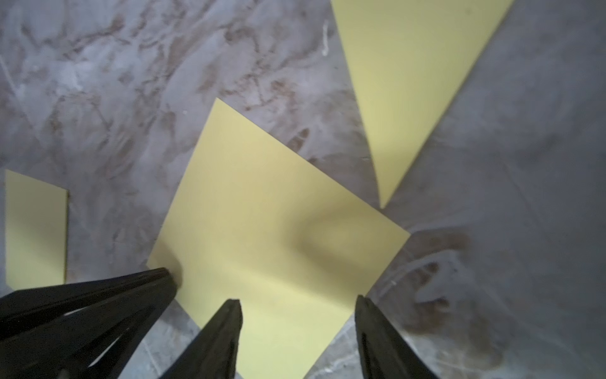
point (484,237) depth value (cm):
9.7
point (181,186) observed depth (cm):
16.3
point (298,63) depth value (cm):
12.6
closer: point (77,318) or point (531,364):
point (531,364)
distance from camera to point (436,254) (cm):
10.5
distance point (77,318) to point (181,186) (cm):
8.8
